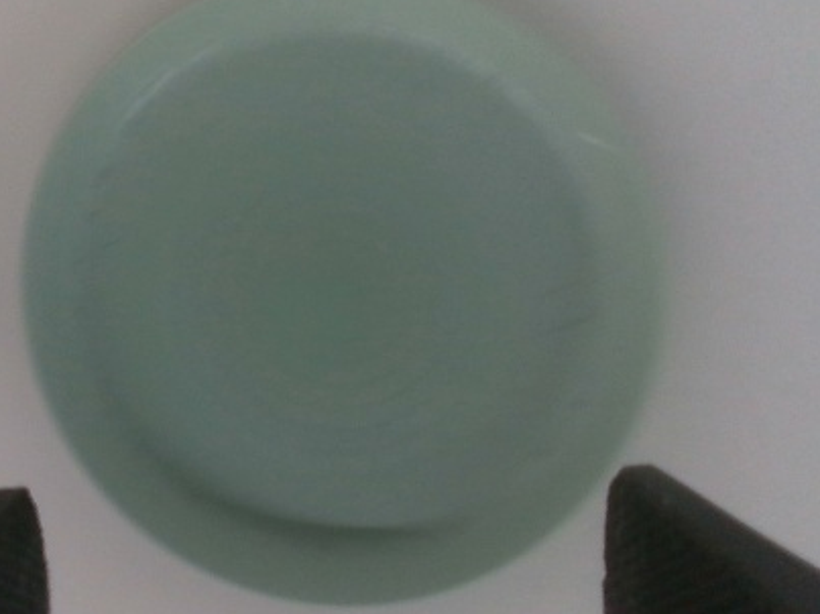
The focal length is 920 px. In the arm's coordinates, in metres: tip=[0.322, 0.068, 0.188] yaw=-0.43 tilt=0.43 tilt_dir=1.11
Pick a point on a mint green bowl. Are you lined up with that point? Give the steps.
Mint green bowl: pixel (338, 273)
Spot straight below the gripper: (317, 438)
Error right in the image ≈ 0.009 m
Error up in the image ≈ 0.050 m
Image right, in the arm's axes = (cos(yaw), sin(yaw)) = (cos(-0.43), sin(-0.43)) = (0.909, -0.417)
Image up, in the arm's axes = (-sin(yaw), cos(yaw)) = (0.417, 0.909)
Move = error right × image right + error up × image up = 0.009 × (0.909, -0.417) + 0.050 × (0.417, 0.909) = (0.029, 0.042) m
Target = tip + move = (0.322, 0.068) + (0.029, 0.042) = (0.351, 0.110) m
Distance to move = √(0.029² + 0.042²) = 0.051 m
Lined up (within 0.02 m)? 0.051 ≥ 0.02, so no
